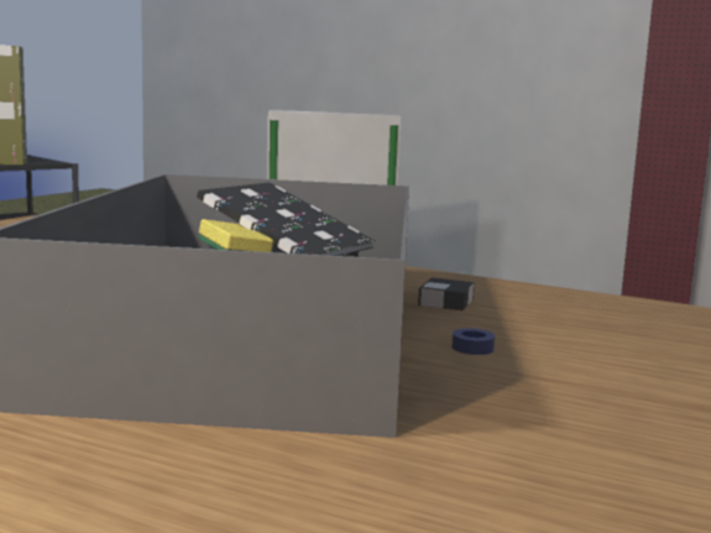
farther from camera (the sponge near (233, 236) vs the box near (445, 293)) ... the box
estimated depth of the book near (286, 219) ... 106.5 centimeters
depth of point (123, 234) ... 117.2 centimeters
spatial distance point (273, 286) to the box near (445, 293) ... 53.3 centimeters
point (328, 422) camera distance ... 78.7 centimeters
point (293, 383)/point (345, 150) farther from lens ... point (345, 150)
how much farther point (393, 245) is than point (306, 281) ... 59.3 centimeters
